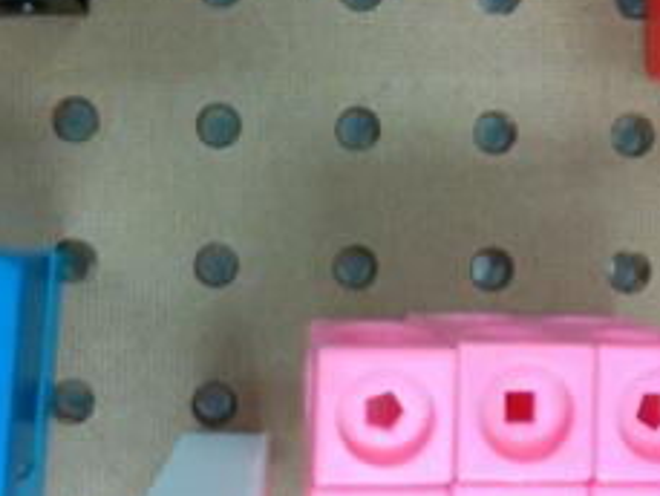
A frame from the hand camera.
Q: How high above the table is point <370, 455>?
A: approximately 40 millimetres
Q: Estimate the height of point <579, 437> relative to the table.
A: approximately 40 millimetres
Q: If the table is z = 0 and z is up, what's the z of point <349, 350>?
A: approximately 41 millimetres
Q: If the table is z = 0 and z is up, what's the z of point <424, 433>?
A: approximately 40 millimetres
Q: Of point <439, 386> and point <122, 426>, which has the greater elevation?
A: point <439, 386>
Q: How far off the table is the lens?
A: approximately 161 millimetres
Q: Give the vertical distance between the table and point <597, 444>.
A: approximately 40 millimetres
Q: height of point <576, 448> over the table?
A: approximately 40 millimetres
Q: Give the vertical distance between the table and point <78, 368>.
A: approximately 0 millimetres
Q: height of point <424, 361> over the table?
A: approximately 41 millimetres
